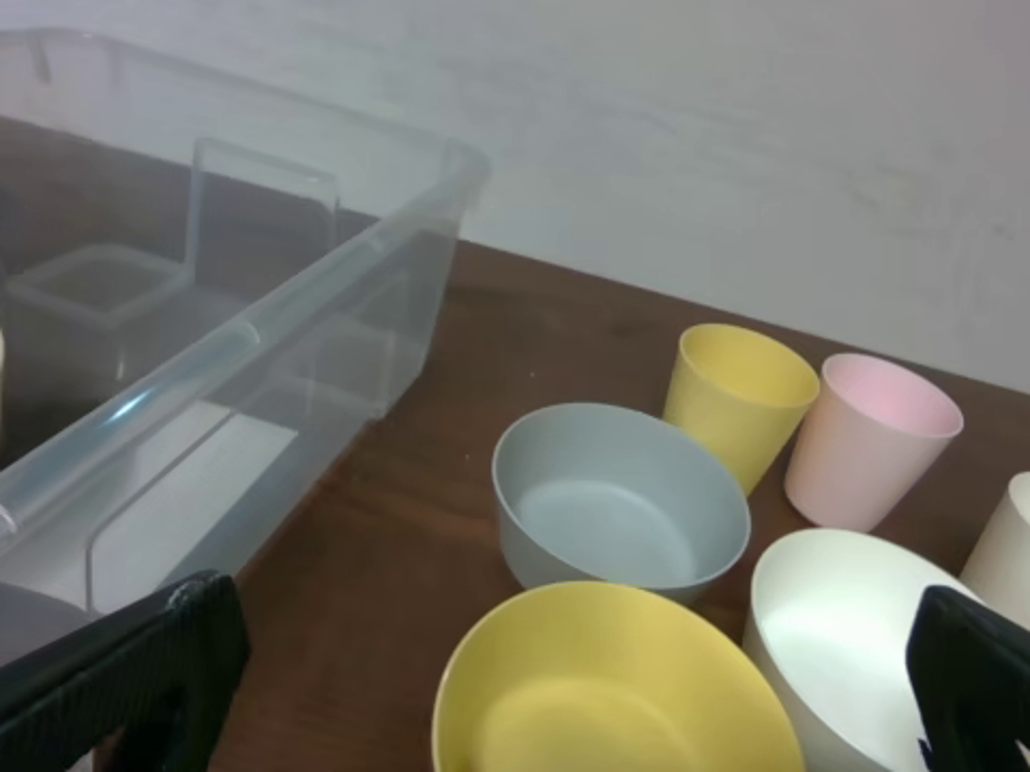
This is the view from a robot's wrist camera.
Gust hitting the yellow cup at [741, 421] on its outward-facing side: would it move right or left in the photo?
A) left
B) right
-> A
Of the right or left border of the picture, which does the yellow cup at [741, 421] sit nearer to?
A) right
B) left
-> A
